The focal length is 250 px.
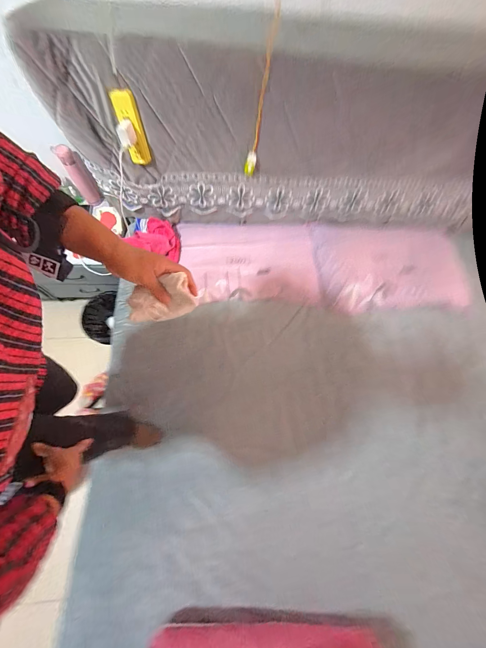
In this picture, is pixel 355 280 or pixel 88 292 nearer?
pixel 355 280

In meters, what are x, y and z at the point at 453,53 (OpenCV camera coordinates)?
(0.636, -0.816, 0.755)

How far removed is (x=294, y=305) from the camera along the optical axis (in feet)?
3.63

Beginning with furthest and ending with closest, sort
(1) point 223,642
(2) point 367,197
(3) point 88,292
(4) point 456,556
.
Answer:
(3) point 88,292, (2) point 367,197, (4) point 456,556, (1) point 223,642

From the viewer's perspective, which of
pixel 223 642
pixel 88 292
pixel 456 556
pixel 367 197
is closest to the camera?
pixel 223 642

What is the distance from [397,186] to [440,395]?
85.6cm

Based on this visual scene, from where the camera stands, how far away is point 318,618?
0.73m

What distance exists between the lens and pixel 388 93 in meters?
0.83

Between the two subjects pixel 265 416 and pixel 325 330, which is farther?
pixel 325 330

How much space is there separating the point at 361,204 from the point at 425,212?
0.32 metres

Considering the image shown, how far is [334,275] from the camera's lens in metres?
1.13

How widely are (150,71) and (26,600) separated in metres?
1.60

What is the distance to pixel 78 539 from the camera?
785 millimetres

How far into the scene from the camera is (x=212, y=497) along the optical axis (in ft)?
2.82

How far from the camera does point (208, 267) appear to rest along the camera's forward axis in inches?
45.50

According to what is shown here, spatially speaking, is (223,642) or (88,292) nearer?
(223,642)

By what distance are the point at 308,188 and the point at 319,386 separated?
82.9 centimetres

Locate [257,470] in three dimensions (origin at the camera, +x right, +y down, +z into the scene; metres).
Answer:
(0.050, 0.521, 0.891)

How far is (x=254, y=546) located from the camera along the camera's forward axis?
0.81 meters

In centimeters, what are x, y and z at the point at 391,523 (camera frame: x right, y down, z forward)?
(50.2, 67.2, 84.4)

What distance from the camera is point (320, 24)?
0.70 meters

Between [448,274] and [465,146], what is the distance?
1.668 ft

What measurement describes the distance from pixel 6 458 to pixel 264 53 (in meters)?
1.06
